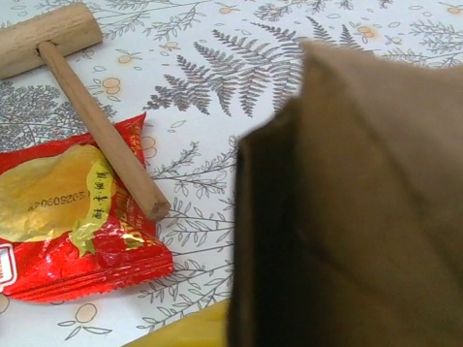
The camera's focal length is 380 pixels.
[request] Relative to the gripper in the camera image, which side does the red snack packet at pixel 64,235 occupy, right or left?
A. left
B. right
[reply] A. left
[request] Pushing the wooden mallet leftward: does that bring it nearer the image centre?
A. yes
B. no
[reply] B. no
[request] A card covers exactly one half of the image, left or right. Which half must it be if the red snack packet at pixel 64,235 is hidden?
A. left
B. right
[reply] A. left
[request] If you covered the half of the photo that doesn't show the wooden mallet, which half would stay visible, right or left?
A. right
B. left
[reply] B. left
